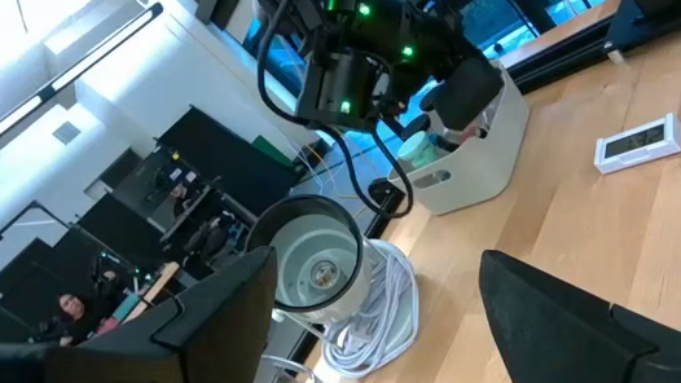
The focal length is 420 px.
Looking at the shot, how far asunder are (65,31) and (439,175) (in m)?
4.40

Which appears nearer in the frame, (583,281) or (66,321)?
(583,281)

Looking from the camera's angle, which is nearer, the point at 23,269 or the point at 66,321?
the point at 66,321

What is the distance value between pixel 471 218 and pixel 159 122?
14.778 feet

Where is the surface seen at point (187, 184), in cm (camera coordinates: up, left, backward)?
(5.6, 121.8, -331.4)

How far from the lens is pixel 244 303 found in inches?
3.17

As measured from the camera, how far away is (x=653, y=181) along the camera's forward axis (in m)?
0.34

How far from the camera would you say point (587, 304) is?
0.243 ft

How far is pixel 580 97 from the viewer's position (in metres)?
0.50

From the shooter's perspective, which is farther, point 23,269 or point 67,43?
point 67,43

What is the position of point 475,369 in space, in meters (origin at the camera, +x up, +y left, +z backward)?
(-0.146, -0.111, -0.342)

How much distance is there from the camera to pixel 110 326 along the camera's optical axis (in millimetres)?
2775

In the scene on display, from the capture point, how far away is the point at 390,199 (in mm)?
680

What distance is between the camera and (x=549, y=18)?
2.06 meters

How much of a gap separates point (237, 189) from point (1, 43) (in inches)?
94.92

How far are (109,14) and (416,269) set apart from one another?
447.3 centimetres

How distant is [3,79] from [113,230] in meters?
1.53

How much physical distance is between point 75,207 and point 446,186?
4.27m

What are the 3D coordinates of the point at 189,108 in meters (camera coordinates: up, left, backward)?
(0.920, 1.663, -4.603)

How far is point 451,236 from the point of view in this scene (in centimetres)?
50.6

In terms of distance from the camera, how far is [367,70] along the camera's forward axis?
37.6cm

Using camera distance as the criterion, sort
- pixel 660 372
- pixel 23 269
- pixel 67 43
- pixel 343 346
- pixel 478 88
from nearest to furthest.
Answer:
pixel 660 372 → pixel 478 88 → pixel 343 346 → pixel 23 269 → pixel 67 43

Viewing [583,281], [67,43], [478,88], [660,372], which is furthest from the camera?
[67,43]
